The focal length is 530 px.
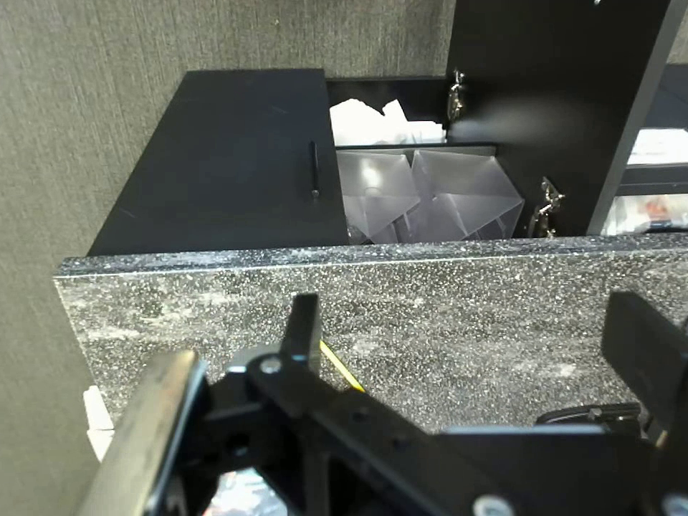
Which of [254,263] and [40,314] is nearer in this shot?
[254,263]

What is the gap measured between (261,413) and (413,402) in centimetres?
64.5

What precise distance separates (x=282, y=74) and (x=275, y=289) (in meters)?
0.759

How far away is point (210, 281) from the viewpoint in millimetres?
587

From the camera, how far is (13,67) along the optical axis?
1268mm

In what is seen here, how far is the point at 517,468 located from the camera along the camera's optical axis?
7.8 cm

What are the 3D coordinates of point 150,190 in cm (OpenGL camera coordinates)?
(-27.1, 9.4, -75.6)

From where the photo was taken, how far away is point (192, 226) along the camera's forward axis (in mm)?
678

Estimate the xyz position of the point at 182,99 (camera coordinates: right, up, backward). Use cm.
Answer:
(-32.2, 31.8, -107.2)

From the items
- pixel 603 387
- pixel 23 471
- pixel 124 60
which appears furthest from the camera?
pixel 23 471

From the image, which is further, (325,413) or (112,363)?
(112,363)

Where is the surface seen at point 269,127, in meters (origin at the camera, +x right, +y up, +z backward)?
(-0.131, 0.233, -0.945)

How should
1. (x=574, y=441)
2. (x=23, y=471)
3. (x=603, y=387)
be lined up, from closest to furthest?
1. (x=574, y=441)
2. (x=603, y=387)
3. (x=23, y=471)

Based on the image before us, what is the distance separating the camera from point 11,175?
142.1 cm

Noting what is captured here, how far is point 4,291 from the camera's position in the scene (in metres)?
1.634

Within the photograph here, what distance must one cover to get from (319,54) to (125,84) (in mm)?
474

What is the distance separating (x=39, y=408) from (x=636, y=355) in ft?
7.218

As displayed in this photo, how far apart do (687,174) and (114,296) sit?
2.693ft

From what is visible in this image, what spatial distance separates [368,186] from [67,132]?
906mm

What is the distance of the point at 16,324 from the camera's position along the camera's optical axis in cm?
171.0

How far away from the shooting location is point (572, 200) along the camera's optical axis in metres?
0.671

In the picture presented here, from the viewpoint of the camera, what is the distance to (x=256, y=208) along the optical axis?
2.333 feet

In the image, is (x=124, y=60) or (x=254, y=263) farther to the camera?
(x=124, y=60)
